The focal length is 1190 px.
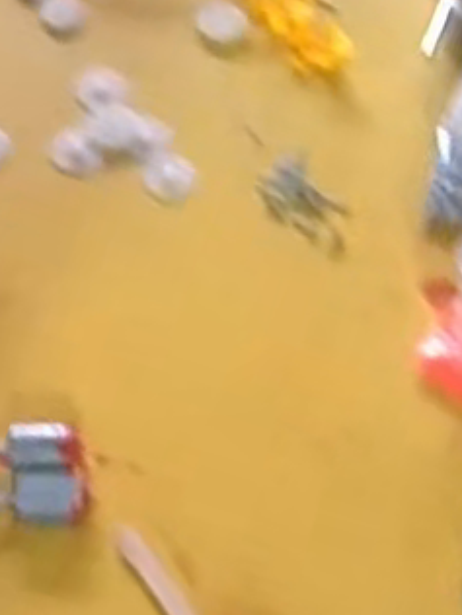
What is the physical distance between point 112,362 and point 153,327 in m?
0.022

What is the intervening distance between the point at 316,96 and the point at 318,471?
174 millimetres

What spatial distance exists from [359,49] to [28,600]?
0.285 metres

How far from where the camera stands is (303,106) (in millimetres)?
526

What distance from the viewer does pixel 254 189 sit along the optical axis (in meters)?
0.505

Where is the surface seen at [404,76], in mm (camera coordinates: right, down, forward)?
(80, -106, 540)

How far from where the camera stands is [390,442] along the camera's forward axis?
460mm

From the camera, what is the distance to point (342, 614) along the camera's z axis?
0.431m

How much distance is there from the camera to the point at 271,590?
1.421 feet

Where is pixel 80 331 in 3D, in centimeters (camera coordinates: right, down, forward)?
(-5.9, 0.9, 47.2)

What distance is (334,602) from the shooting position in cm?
43.3

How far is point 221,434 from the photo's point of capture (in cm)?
45.9

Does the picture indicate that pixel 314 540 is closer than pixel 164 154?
Yes

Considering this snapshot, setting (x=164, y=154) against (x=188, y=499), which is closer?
(x=188, y=499)

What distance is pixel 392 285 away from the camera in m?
0.490

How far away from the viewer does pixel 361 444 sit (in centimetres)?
46.0

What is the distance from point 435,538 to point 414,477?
0.076 feet

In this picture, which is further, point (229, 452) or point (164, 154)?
point (164, 154)

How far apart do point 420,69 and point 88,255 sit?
0.590 feet

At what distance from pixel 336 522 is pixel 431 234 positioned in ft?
0.429

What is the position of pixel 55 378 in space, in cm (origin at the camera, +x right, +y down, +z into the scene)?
(-6.8, 2.7, 46.3)
